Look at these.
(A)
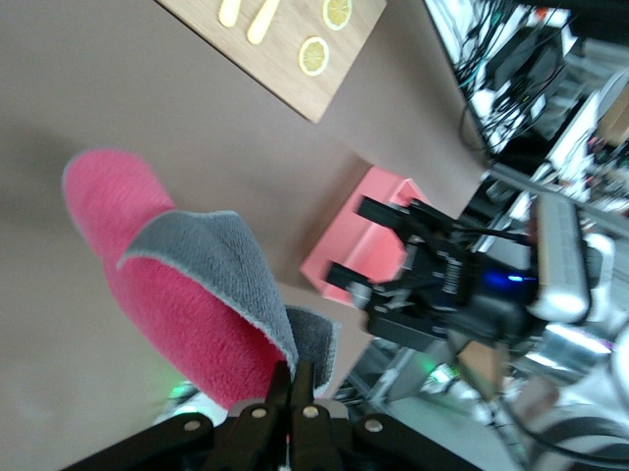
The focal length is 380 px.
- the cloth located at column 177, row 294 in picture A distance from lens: 180 mm
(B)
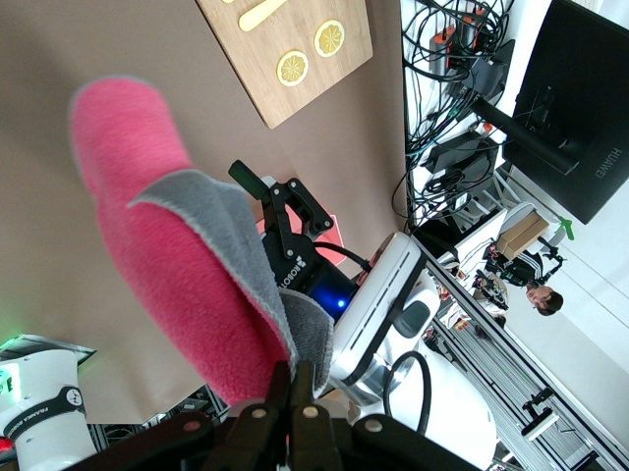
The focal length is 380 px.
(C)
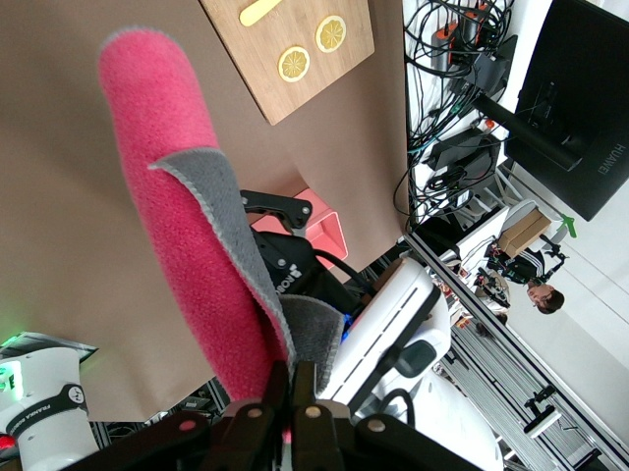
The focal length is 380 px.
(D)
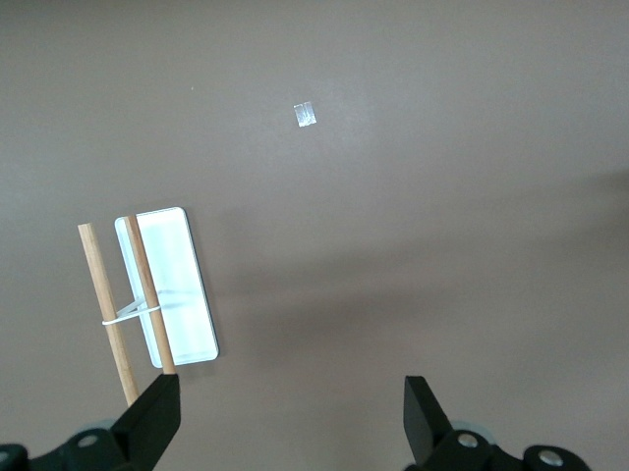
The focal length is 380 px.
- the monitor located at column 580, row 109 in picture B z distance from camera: 868 mm
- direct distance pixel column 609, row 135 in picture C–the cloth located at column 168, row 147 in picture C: 1001 mm
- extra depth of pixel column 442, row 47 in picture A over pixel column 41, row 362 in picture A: 263 mm
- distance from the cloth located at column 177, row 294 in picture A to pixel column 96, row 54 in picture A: 400 mm
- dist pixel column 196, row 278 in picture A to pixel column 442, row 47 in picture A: 897 mm
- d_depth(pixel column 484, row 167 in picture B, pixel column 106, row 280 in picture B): 641 mm
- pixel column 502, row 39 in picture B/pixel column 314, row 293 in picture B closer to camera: pixel column 314, row 293 in picture B
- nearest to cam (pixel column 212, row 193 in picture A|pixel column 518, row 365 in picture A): pixel column 518, row 365 in picture A
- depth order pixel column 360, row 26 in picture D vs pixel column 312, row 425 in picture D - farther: pixel column 312, row 425 in picture D
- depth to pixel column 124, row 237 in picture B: 189 mm
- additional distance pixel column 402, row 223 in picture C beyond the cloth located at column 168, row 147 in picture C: 1251 mm
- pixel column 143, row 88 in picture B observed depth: 236 mm
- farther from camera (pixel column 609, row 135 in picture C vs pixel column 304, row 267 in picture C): pixel column 609, row 135 in picture C
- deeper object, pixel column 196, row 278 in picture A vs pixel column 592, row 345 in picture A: pixel column 592, row 345 in picture A
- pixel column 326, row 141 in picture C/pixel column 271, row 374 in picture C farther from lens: pixel column 326, row 141 in picture C
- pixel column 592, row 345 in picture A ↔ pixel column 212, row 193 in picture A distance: 549 mm
